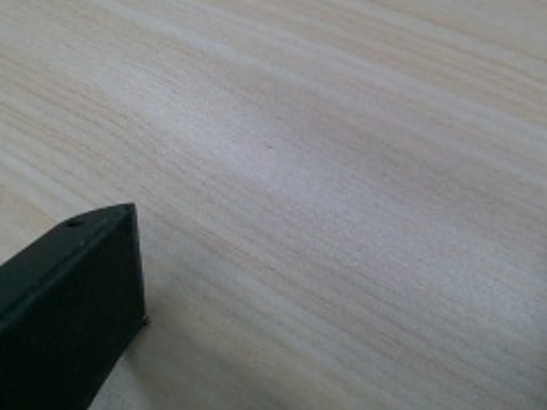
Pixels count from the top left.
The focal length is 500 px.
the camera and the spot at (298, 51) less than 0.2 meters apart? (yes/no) yes
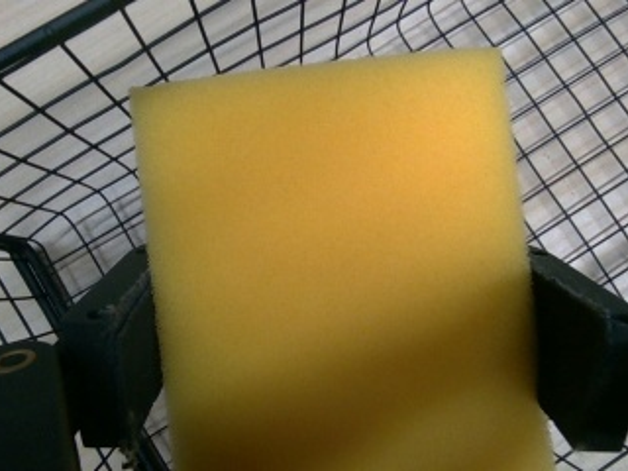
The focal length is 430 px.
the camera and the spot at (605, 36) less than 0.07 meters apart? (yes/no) no
